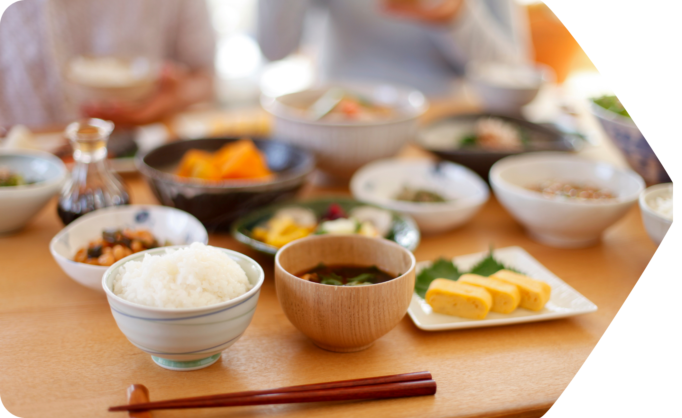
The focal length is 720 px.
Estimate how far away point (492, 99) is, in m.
1.052
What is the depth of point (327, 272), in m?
0.573
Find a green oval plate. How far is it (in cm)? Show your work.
Position in the image: (320, 206)
Edge pixels: (232, 223), (415, 223)
Span in the image = 415 - 232 = 183 px
Real span ≈ 17.2 cm
Depth = focal length * real span / span in the image = 720 * 17.2 / 183 = 67.7 cm
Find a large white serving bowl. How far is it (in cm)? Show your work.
Position in the image: (348, 134)
Edge pixels: (273, 131), (416, 122)
Span in the image = sqrt((416 - 273)^2 + (131 - 122)^2) = 143 px
Real span ≈ 16.6 cm
Depth = focal length * real span / span in the image = 720 * 16.6 / 143 = 83.6 cm
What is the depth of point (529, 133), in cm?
94.3
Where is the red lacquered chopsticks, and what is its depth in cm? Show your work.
Position in the image: (303, 393)
Edge pixels: (109, 410), (434, 382)
Span in the image = sqrt((434 - 109)^2 + (410 - 382)^2) = 326 px
Real span ≈ 22.6 cm
Depth = focal length * real span / span in the image = 720 * 22.6 / 326 = 49.9 cm
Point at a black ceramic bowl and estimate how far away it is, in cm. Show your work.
Position in the image: (224, 192)
Edge pixels: (149, 183), (304, 178)
Span in the image = sqrt((304 - 149)^2 + (183 - 178)^2) = 155 px
Real span ≈ 15.1 cm
Depth = focal length * real span / span in the image = 720 * 15.1 / 155 = 70.1 cm
